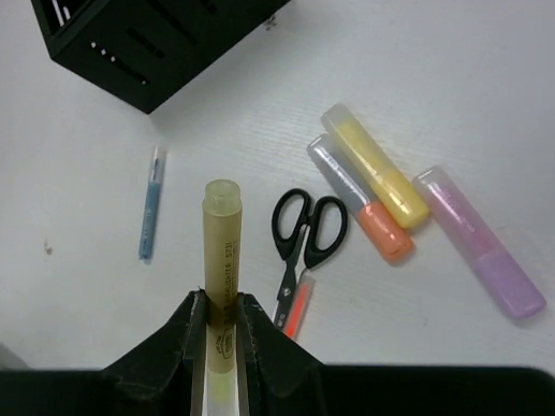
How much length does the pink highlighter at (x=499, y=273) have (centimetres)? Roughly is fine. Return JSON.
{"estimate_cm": 12}

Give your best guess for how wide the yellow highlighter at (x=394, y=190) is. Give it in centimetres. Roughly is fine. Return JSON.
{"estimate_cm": 2}

